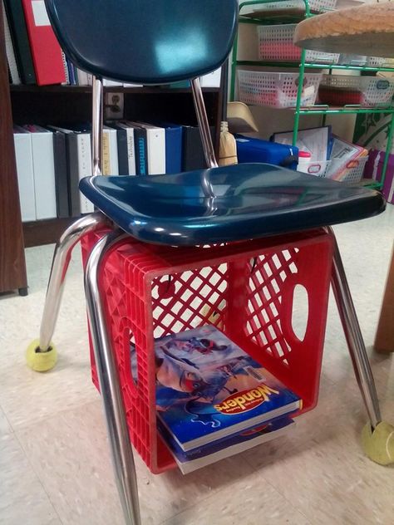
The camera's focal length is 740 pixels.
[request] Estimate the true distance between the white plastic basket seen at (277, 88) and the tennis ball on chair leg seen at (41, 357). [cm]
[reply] 132.5 centimetres.
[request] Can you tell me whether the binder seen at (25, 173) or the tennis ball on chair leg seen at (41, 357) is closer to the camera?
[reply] The tennis ball on chair leg.
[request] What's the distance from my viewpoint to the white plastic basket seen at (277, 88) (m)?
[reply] 2.380 metres.
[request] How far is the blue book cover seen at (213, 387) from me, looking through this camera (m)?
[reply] 1.274 metres.
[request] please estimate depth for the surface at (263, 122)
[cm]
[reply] 273.6 centimetres.
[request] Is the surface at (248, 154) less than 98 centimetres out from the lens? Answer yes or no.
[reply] No.
